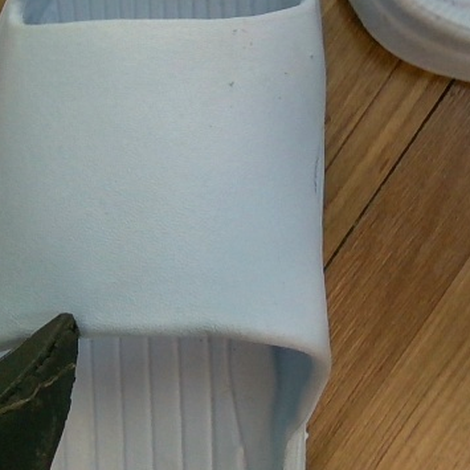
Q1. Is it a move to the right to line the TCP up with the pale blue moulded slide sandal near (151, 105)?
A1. No

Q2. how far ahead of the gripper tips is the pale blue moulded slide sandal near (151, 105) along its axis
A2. Roughly 0.04m

